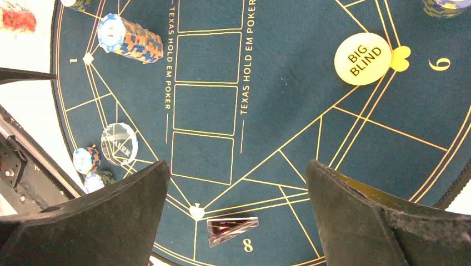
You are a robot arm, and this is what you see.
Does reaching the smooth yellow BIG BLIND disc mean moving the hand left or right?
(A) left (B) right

(B)

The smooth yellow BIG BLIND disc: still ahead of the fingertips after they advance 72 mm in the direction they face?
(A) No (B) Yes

(B)

